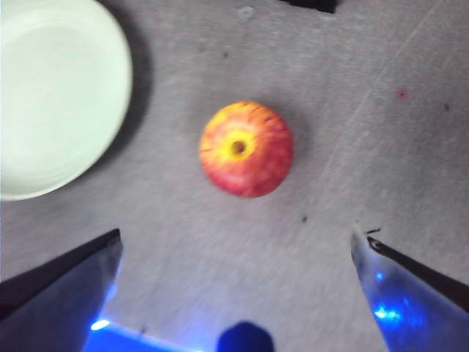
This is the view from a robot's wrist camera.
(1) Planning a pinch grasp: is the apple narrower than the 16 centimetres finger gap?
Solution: Yes
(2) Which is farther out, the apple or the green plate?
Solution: The green plate
